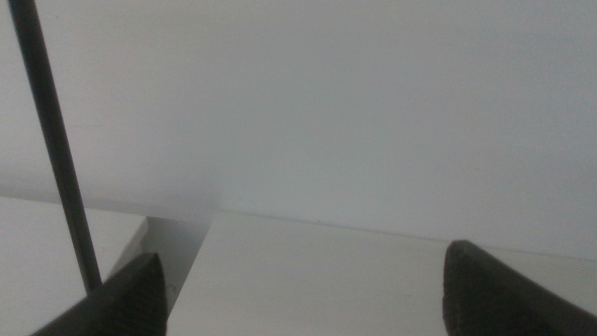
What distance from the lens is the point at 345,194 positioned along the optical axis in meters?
0.685

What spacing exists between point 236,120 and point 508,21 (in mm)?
363

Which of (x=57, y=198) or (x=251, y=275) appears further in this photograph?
(x=57, y=198)

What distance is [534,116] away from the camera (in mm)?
591

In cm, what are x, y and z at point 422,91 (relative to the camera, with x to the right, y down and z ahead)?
(15.9, -9.8, 59.3)

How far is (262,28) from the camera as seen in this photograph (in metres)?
0.577

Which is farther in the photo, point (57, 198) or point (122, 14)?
point (57, 198)

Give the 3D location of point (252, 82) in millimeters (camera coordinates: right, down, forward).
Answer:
(-61, -114, 614)

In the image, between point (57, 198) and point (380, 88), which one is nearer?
point (380, 88)

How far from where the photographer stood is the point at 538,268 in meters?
0.673

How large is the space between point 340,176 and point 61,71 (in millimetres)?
419

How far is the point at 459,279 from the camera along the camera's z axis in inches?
4.28

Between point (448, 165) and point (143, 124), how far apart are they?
17.25 inches

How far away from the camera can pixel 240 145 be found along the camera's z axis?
664mm

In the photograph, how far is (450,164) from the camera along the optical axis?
0.639 meters

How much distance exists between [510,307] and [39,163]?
2.558 ft

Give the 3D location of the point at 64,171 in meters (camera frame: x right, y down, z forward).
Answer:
(-0.235, 0.003, 0.461)

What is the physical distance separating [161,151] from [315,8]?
310 mm

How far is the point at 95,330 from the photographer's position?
8.3 cm

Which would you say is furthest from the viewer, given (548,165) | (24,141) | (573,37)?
(24,141)

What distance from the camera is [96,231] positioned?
0.673 m

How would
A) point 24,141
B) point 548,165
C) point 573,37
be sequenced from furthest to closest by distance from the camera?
1. point 24,141
2. point 548,165
3. point 573,37

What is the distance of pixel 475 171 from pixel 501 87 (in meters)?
0.121
